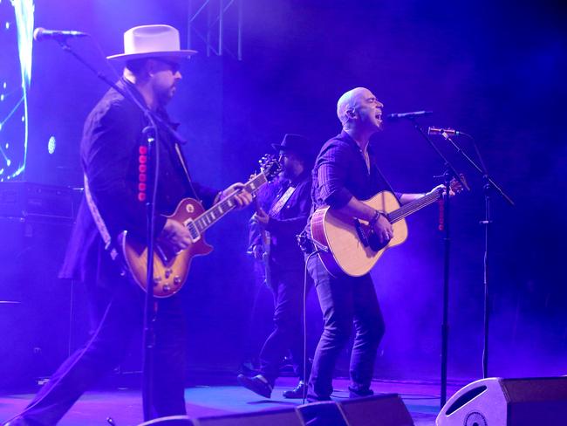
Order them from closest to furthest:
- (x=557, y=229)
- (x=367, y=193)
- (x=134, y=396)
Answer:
(x=367, y=193)
(x=134, y=396)
(x=557, y=229)

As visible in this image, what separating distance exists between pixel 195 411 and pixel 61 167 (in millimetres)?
3519

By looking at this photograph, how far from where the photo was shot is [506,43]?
8914mm

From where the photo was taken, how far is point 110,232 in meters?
3.96

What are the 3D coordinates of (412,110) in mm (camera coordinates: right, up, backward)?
(1387, 1105, -8953)

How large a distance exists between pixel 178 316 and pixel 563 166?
19.2 ft

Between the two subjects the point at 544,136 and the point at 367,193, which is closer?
the point at 367,193

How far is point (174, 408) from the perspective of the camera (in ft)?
13.2

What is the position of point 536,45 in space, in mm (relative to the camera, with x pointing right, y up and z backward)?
(2710, 1786, -8883)

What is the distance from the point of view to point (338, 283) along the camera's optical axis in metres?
5.58

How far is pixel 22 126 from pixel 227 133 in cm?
221

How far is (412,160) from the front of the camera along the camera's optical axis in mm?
8953

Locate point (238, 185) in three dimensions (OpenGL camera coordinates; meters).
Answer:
(-0.25, 0.15, -4.67)

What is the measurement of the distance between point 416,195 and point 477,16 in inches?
142

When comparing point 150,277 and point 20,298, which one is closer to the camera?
point 150,277

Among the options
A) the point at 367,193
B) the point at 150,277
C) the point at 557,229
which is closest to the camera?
the point at 150,277

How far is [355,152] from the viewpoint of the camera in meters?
5.71

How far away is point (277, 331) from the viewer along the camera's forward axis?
696 cm

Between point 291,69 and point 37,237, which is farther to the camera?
point 291,69

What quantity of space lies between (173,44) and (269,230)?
284 cm

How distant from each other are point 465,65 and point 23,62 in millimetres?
4571

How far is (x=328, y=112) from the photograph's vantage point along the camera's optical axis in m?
9.12

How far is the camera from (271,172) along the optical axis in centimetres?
524
